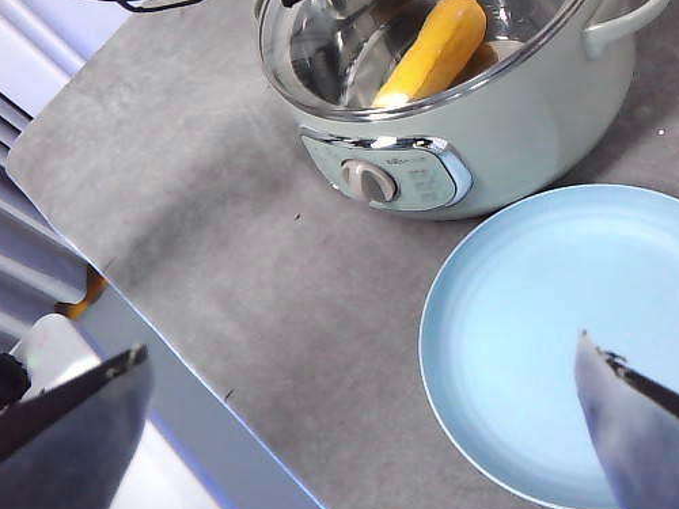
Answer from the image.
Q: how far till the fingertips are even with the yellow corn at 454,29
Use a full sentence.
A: Moving straight along its axis, the tool tip reaches the level of the yellow corn at 454,29 after 34.8 cm.
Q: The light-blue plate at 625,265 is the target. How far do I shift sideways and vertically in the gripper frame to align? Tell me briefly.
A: The gripper should go 16.2 cm right and 8.1 cm down.
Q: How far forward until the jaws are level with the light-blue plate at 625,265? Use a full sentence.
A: Measured along the approach axis, the fingertips are short of the light-blue plate by 24.1 cm.
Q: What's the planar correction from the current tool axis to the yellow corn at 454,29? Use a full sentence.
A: For the TCP to aim directly at the yellow corn at 454,29, the required in-plane correction is 6.1 cm right and 5.7 cm up.
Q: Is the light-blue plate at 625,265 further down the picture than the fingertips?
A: No.
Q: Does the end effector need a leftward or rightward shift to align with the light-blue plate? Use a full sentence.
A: To bring the tool in line with the light-blue plate, nudge it right.
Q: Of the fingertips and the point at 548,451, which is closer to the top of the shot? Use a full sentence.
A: The fingertips are nearer the top of the shot than the point at 548,451.
